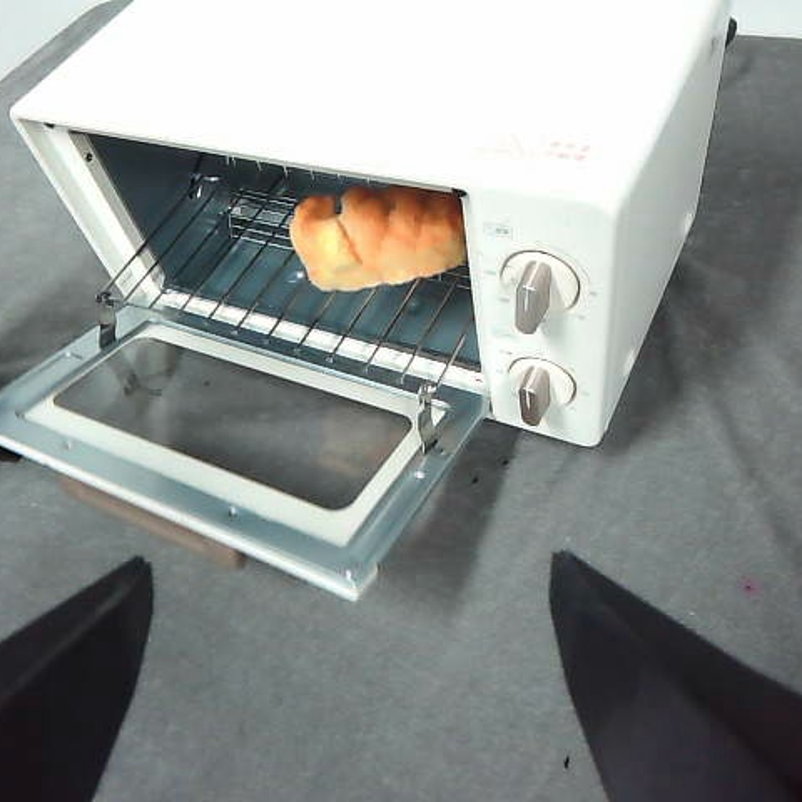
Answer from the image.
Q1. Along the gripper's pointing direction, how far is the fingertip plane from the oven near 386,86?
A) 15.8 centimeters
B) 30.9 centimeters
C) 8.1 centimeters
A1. B

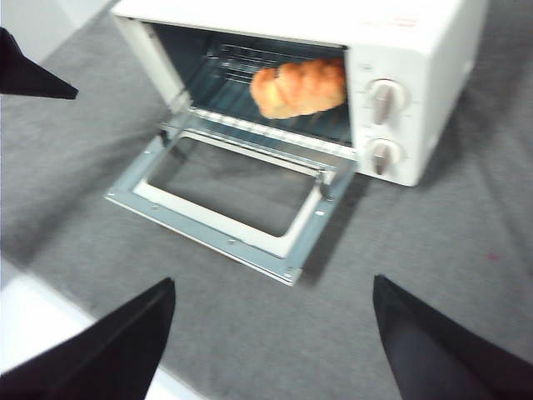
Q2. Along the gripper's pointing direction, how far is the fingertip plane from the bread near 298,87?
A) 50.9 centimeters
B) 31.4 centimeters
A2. B

